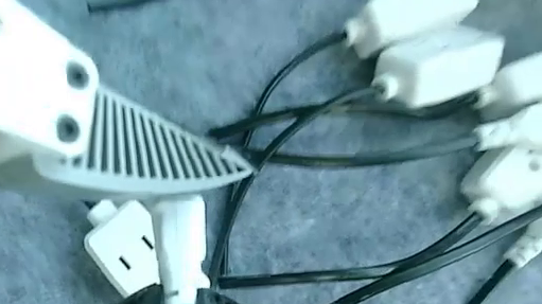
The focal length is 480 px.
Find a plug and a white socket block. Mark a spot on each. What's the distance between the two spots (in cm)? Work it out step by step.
Plug: pixel (411, 9), depth: about 20.5 cm
White socket block: pixel (514, 88), depth: about 21.0 cm
Difference across the image: about 5.8 cm
Depth difference = 21.0 - 20.5 = 0.5 cm
Straight-line distance = sqrt(difference across the image^2 + depth difference^2) = sqrt(5.8^2 + 0.5^2) = 5.8 cm
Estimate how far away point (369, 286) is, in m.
0.21
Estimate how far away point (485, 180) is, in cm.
20.7
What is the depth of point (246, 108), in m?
0.22
